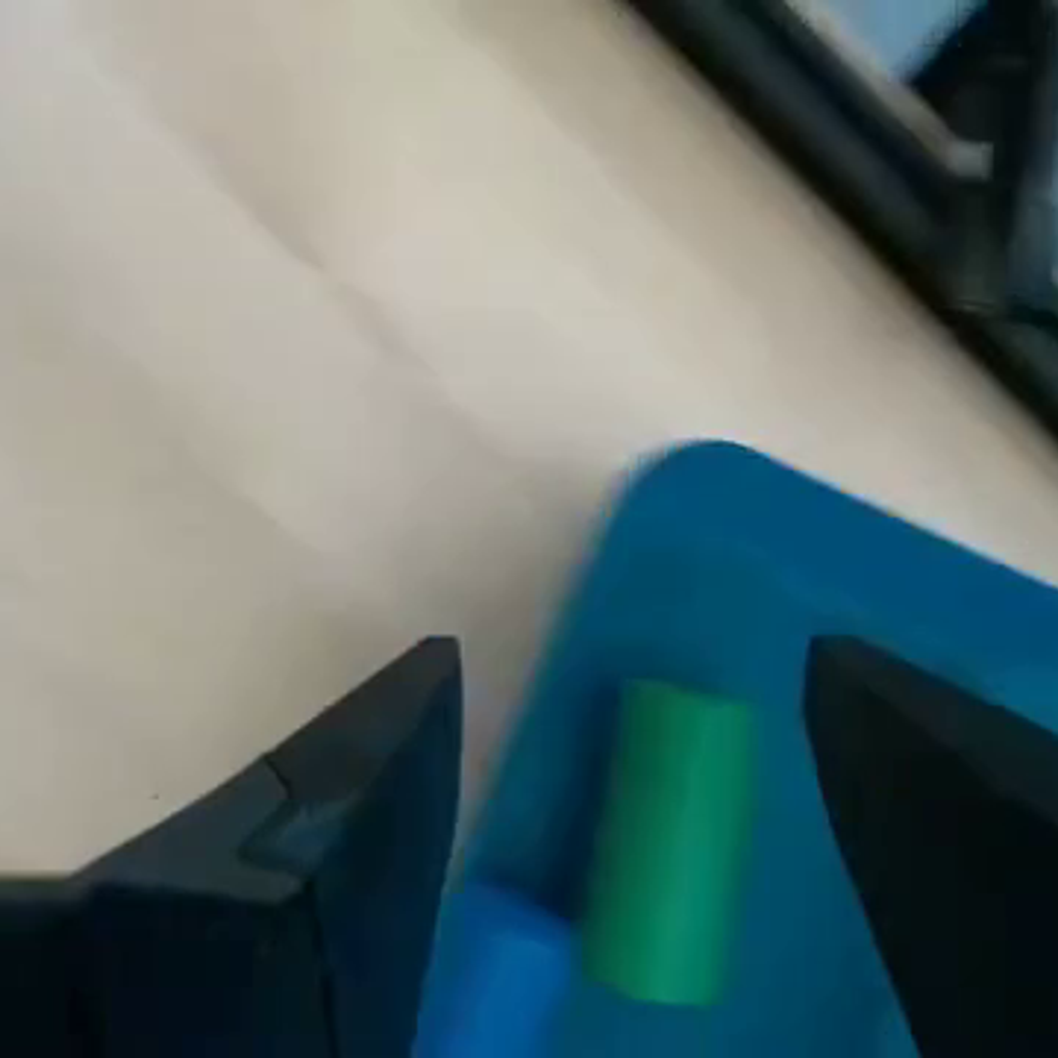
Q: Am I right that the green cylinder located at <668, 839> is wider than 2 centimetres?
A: yep
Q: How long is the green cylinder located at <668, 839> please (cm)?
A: roughly 6.3 centimetres
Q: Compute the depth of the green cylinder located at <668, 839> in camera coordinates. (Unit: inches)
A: roughly 7.9 inches
